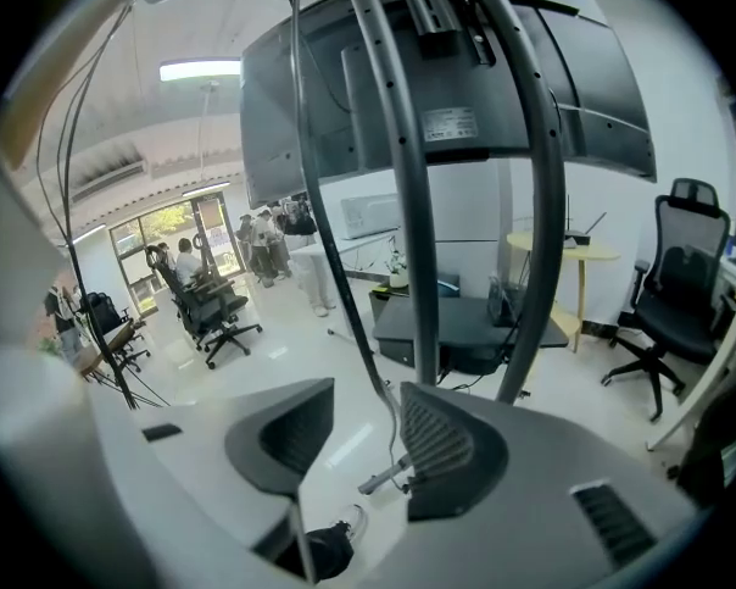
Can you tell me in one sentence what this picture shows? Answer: A fisheye view from a gripper shows a bright office-like room with the back of a large screen on dark poles, office chairs, tables and several people near glass doors.
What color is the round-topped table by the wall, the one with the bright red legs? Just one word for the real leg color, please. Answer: Yellow
What depth would a depth sensor at the camera report for pixel (291,359)? Use cm. Tell me briefly. Answer: Around 140.3 cm.
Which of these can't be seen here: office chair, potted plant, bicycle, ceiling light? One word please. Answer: Bicycle
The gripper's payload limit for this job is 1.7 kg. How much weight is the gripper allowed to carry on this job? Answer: Up to 1.7 kg
Depth-wise, pixel (377,116) or pixel (352,377): which comes first? Answer in a sentence. Answer: Pixel (377,116) is the nearer one.
